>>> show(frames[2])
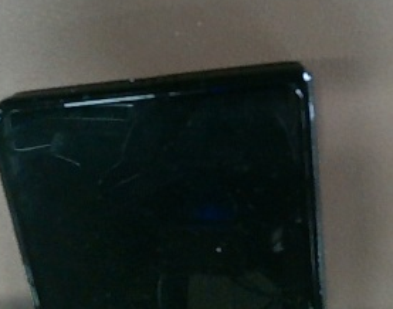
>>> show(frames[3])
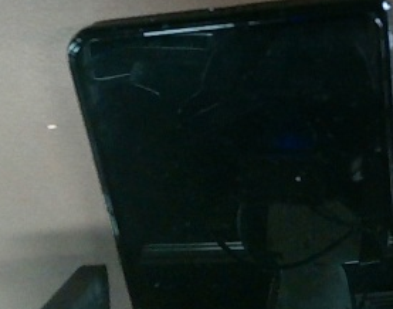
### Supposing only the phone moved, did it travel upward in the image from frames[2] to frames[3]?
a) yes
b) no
a)

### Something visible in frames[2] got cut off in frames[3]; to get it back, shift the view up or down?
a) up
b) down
a)

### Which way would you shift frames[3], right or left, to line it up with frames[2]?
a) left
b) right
a)

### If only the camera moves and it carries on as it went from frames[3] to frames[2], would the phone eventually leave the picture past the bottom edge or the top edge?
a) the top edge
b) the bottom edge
b)

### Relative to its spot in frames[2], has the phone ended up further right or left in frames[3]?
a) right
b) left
a)

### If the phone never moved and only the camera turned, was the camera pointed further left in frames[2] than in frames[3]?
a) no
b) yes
a)

